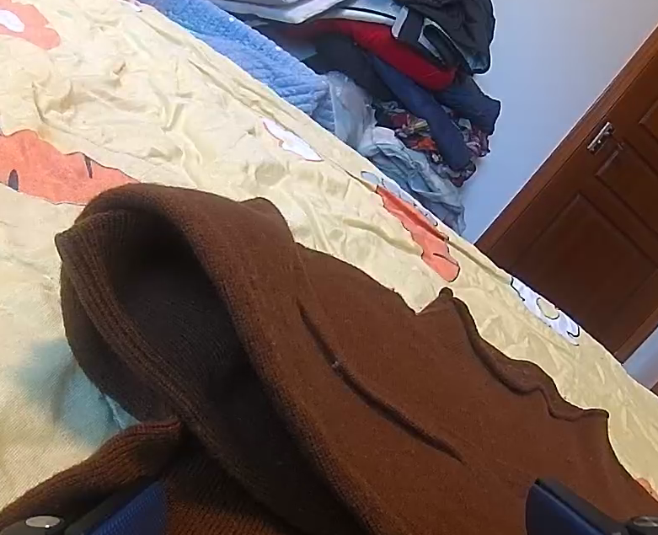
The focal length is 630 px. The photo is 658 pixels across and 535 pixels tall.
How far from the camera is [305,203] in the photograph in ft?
1.363

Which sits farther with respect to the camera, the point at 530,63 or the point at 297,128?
the point at 530,63

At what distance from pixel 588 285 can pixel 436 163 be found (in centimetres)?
101.4

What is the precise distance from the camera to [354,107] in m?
1.931

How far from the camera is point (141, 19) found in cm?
56.3

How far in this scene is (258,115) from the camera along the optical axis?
53.7cm

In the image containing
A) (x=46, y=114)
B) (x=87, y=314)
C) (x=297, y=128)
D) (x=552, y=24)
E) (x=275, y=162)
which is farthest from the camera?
(x=552, y=24)

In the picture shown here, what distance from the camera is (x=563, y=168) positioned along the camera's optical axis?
2.406 meters

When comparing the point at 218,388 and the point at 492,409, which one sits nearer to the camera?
the point at 218,388

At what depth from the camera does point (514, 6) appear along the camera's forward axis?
223.1 cm

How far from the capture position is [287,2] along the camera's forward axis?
1.668m

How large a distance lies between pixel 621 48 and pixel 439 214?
3.475ft

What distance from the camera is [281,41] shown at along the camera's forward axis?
6.012 feet

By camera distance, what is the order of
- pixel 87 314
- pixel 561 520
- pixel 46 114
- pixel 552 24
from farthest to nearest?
pixel 552 24 → pixel 46 114 → pixel 87 314 → pixel 561 520

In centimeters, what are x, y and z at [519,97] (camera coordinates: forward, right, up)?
(234.4, 73.5, 67.9)

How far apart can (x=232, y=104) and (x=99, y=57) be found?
5.17 inches

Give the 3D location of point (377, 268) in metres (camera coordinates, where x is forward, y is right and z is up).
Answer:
(0.412, 0.032, 0.000)

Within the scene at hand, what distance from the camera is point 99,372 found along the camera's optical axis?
15.6cm

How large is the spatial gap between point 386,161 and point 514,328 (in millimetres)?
1571

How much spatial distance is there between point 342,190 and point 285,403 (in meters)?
0.355

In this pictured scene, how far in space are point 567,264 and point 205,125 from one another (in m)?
2.380

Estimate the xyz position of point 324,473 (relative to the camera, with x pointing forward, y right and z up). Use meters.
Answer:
(0.154, -0.001, -0.052)

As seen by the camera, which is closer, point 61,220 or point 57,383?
point 57,383
